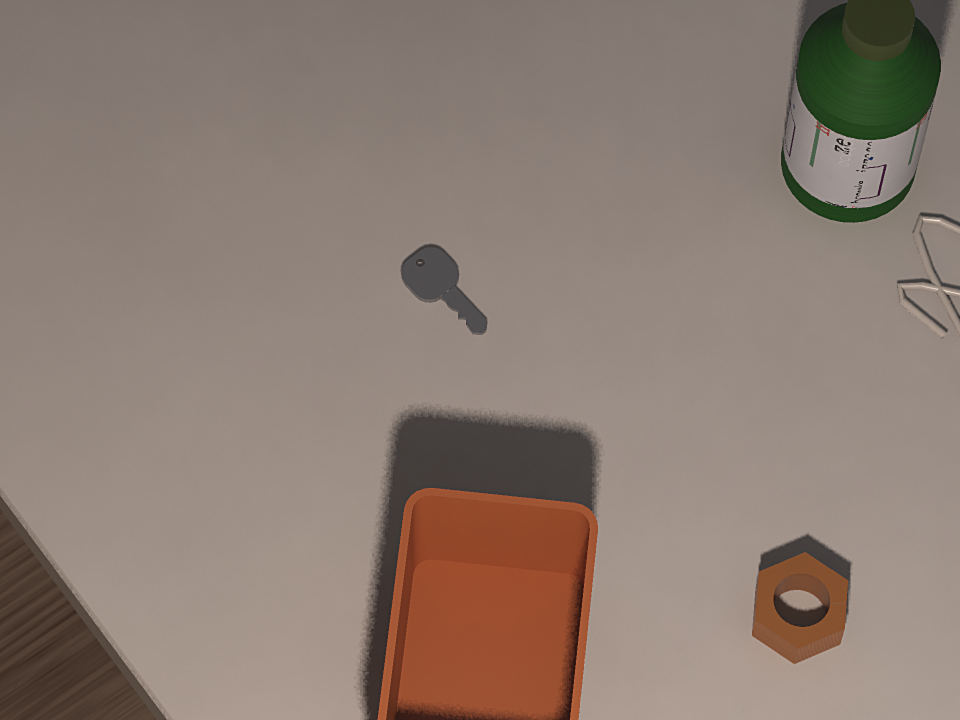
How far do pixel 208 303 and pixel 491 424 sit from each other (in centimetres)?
14.0

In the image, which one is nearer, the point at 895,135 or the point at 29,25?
the point at 895,135

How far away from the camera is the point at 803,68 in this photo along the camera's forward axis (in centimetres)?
164.6

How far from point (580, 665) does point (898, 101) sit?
285 mm

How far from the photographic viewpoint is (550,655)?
1.64m

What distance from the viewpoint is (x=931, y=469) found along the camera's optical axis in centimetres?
167.6

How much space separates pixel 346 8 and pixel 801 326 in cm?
26.2

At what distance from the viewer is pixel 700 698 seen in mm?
1632

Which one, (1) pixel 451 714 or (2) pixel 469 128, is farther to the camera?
(2) pixel 469 128

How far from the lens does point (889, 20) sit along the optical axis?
5.285ft

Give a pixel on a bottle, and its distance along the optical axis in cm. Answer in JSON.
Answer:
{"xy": [859, 109], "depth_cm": 163.4}

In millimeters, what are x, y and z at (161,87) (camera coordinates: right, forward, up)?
(-147, 1750, 126)

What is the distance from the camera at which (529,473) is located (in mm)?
1673

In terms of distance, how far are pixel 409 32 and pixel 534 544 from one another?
0.904 feet

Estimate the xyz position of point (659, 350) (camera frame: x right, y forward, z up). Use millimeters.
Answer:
(80, 1698, 4)

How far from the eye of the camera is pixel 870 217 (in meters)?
1.72

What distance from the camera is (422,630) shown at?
164.0 centimetres
